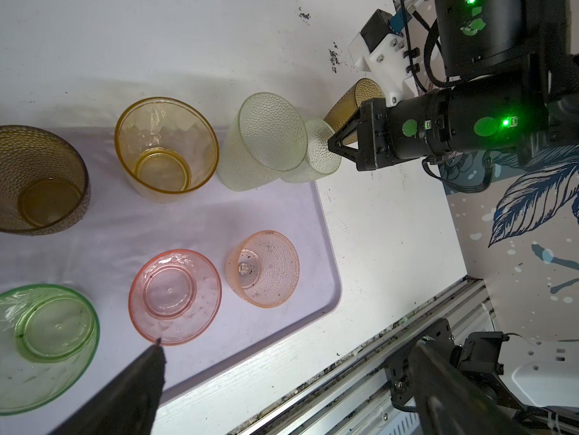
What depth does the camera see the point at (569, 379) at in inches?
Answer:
11.4 inches
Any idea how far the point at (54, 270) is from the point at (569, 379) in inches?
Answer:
21.9 inches
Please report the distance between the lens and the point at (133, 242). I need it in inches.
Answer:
10.6 inches
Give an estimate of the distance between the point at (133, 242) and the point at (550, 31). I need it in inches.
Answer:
14.8 inches
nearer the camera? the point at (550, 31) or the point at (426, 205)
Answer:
the point at (550, 31)
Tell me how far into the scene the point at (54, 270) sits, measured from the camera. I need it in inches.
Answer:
9.1 inches
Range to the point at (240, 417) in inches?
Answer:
11.7 inches
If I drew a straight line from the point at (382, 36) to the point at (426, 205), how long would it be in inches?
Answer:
16.4 inches
